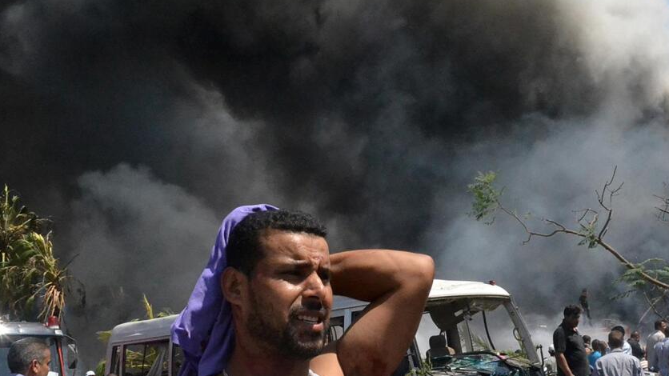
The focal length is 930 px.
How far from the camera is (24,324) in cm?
1162

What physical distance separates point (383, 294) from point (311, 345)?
0.34 meters

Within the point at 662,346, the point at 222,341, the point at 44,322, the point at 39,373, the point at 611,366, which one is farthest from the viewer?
the point at 44,322

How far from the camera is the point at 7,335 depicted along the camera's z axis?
1120cm

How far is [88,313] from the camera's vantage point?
31.0m

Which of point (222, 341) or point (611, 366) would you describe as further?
point (611, 366)

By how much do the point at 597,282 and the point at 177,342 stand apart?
22878 millimetres

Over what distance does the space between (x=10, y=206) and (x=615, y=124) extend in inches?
672

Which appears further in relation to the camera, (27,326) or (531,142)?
(531,142)

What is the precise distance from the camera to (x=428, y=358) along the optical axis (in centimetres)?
843

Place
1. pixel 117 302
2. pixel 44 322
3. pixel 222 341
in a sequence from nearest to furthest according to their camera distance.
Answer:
1. pixel 222 341
2. pixel 44 322
3. pixel 117 302

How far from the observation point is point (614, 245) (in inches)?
910

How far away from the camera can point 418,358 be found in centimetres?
830

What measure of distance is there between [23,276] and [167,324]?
14.4m

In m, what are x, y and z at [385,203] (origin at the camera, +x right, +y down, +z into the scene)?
(1.56, 0.48, 28.54)

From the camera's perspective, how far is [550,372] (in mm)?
11332

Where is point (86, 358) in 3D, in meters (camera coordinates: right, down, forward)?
(-8.23, 5.65, 31.30)

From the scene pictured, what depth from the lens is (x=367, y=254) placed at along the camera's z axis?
1.91m

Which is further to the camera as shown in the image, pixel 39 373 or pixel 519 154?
pixel 519 154

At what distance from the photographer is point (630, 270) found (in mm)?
12466

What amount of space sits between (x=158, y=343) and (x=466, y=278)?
13288mm

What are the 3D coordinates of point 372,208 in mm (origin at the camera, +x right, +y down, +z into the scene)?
(1169, 626, 28618)

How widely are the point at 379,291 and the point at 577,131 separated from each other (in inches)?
965
